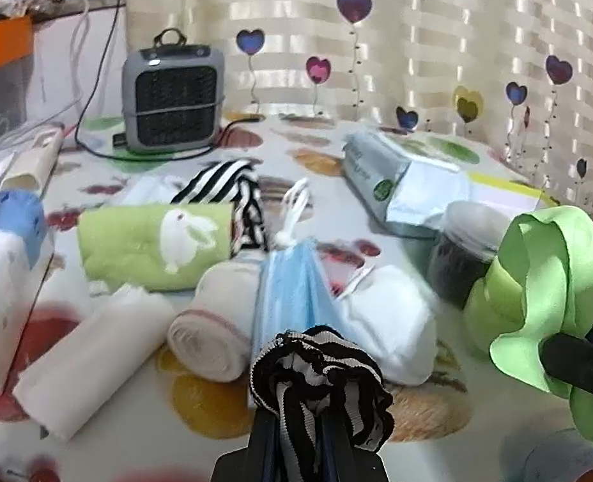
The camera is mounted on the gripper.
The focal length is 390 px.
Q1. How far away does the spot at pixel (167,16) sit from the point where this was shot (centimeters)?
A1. 52.8 cm

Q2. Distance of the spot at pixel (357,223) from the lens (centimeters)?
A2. 36.3 cm

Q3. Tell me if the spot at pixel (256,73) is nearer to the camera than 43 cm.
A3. Nope

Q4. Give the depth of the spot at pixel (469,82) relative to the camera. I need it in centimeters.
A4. 68.1 cm

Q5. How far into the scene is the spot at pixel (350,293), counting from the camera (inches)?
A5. 8.3 in

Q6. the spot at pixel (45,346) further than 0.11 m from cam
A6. Yep

